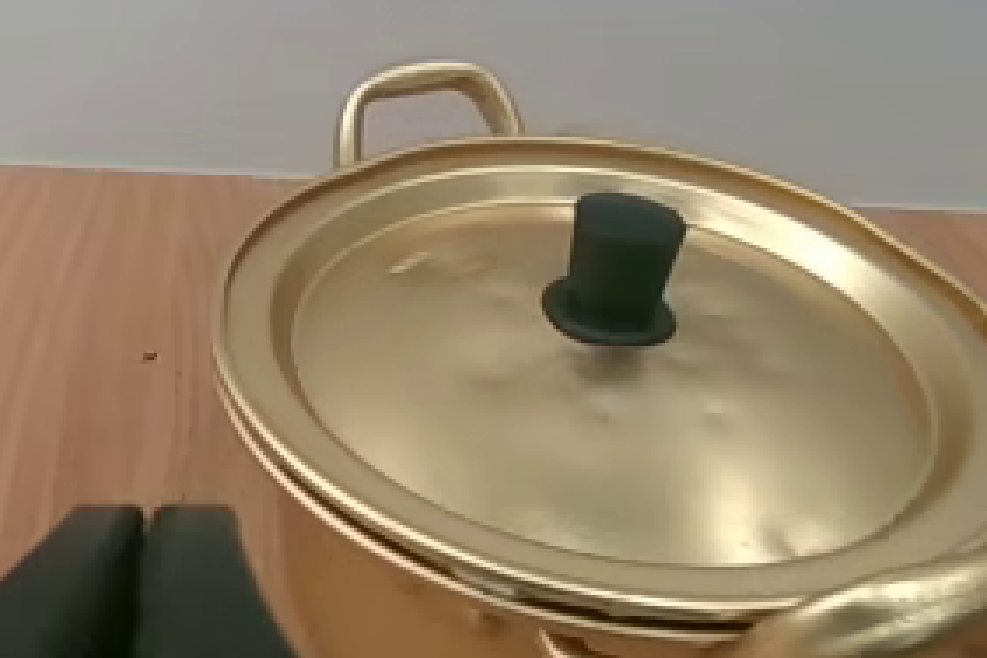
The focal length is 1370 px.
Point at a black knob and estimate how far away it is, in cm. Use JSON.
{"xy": [621, 271], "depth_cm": 27.2}
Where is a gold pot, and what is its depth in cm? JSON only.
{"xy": [624, 446], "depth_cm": 25.3}
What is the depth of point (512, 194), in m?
0.346
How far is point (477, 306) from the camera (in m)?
0.291
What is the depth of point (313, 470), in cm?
24.7
